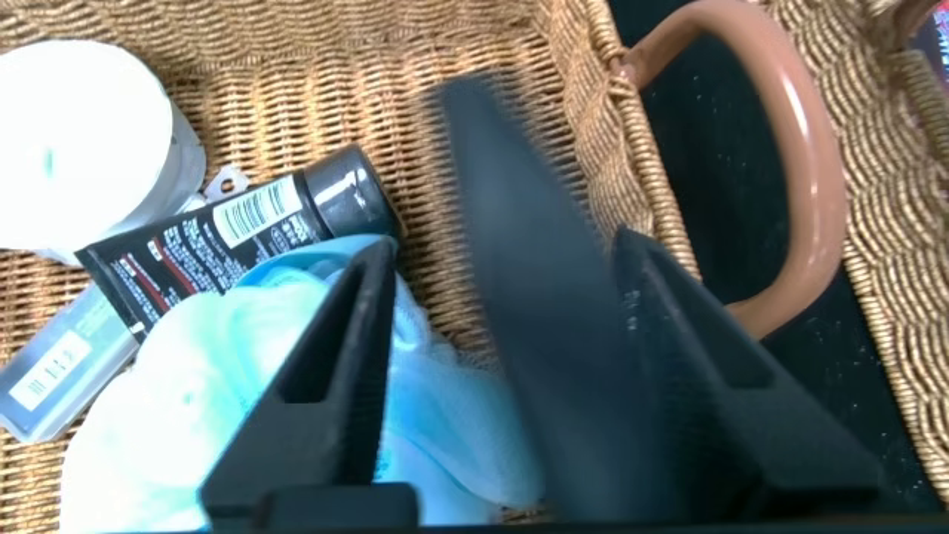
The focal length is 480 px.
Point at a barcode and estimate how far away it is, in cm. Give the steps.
Location: (248, 214)
Endpoints: (217, 230), (296, 191)
Size in the image = sqrt((296 - 217)^2 + (230 - 191)^2) = 88 px
Physical size: about 3.7 cm
Depth = focal length * physical size / size in the image = 480 * 3.7 / 88 = 20.2 cm
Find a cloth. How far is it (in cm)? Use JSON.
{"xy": [169, 410], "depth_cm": 11.8}
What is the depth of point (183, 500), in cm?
11.1
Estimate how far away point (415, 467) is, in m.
0.13
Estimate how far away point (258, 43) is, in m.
0.25
